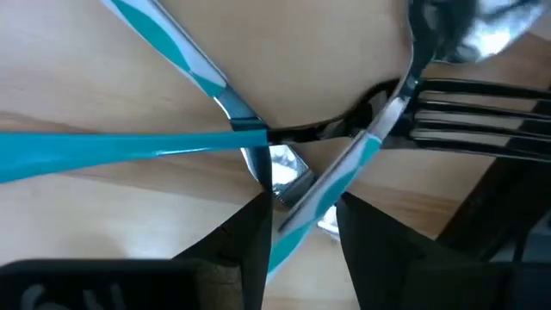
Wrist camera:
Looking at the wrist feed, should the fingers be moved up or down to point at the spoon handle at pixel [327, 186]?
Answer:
up
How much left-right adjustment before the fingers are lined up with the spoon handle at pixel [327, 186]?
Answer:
right: 0.6 centimeters
